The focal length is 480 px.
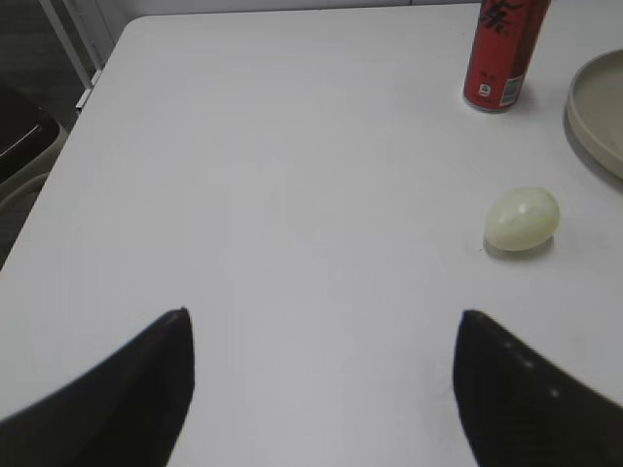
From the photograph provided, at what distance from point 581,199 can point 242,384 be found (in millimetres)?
331

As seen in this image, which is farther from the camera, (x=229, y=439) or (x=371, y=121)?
(x=371, y=121)

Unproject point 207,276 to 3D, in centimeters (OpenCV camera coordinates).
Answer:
(-8.9, 4.7, 39.7)

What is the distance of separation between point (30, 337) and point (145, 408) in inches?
13.37

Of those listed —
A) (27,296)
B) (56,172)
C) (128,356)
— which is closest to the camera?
(128,356)

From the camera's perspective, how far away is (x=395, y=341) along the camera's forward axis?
35.5cm

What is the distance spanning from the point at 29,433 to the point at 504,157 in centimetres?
46.6

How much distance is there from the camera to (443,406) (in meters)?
0.325

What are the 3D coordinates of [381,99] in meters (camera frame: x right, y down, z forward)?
(0.074, -0.133, 0.529)

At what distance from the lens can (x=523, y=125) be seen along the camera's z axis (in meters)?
0.493

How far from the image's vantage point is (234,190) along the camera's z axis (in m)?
0.456

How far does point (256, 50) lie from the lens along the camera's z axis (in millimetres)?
598

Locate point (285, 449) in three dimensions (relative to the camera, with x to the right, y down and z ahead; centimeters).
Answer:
(-1.9, 14.9, 31.3)

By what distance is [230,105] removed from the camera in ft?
1.753

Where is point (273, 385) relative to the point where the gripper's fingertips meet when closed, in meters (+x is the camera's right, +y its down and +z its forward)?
(-0.031, 0.085, 0.218)

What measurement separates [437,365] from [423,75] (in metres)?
0.343

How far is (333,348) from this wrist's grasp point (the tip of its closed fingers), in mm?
242

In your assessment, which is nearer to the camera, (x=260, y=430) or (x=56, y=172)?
(x=260, y=430)

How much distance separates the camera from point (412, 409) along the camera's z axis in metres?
0.325

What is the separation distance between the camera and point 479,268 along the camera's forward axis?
1.282 feet

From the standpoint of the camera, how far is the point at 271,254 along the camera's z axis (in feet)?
1.338

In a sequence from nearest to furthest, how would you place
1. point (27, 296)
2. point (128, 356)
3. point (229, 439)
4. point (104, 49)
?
point (128, 356), point (229, 439), point (27, 296), point (104, 49)

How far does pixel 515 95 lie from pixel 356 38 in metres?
0.214

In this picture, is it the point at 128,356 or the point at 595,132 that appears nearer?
the point at 128,356

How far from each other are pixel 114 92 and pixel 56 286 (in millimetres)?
258

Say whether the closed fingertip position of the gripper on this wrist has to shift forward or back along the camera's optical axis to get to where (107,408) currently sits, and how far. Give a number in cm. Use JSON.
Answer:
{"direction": "back", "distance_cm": 4.4}

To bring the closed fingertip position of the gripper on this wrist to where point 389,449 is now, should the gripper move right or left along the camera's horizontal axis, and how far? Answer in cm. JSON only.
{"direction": "right", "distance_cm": 4.6}
